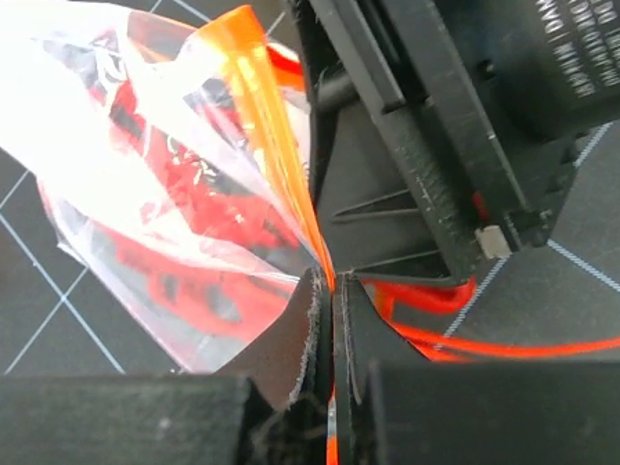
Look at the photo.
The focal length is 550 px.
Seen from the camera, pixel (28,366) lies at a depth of 37.5 centimetres.
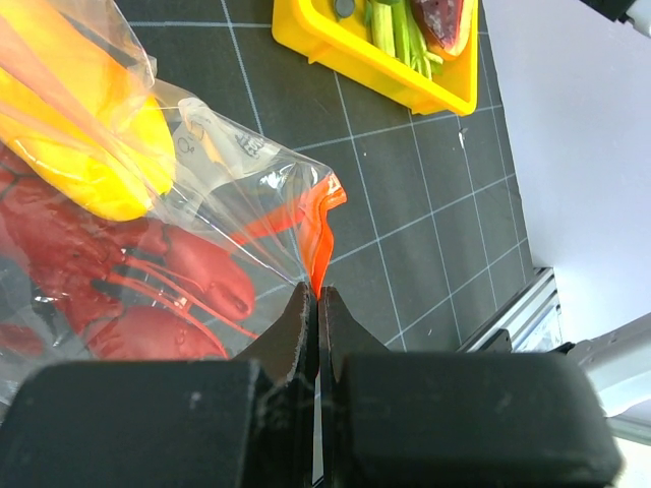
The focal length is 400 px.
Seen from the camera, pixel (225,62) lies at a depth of 31.3 centimetres.
